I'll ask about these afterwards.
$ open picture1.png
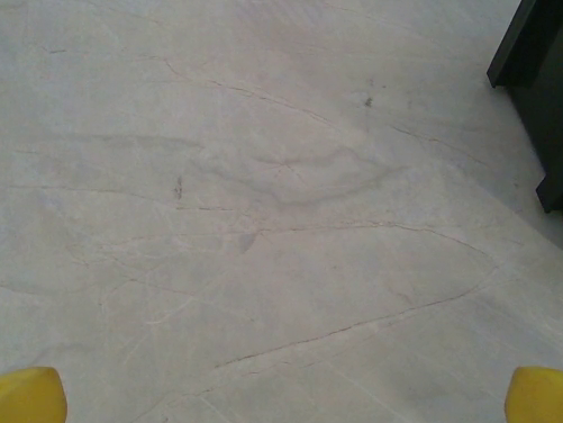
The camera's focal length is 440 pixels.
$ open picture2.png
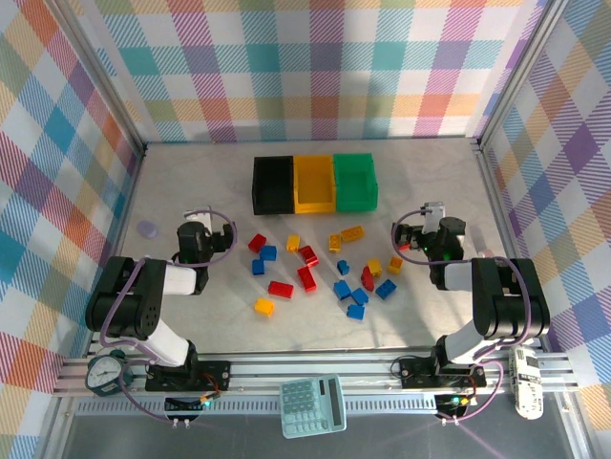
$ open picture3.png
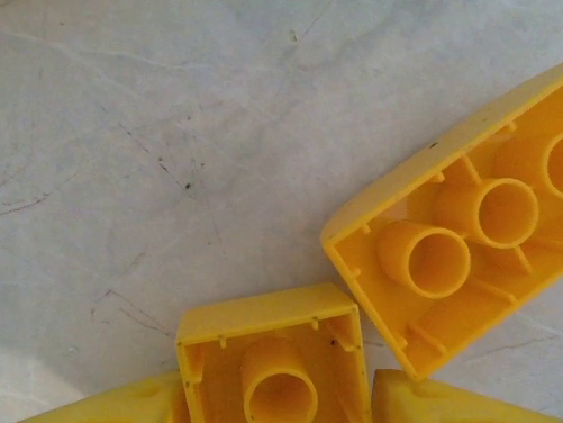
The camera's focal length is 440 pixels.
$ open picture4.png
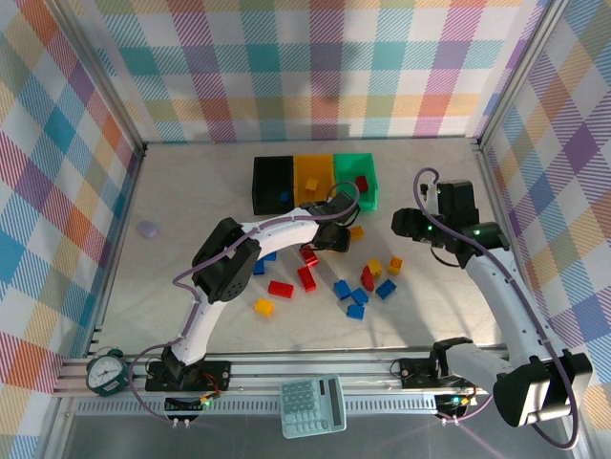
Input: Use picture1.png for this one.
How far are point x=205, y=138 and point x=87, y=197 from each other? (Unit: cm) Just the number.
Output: 6.2
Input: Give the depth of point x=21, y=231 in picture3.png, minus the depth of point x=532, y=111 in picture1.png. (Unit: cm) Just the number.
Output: -13.3
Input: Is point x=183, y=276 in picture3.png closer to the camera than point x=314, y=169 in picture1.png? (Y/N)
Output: Y
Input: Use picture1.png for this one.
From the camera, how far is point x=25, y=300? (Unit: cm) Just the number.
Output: 16.0
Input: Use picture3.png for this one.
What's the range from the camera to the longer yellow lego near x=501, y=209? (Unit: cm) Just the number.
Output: 8.4
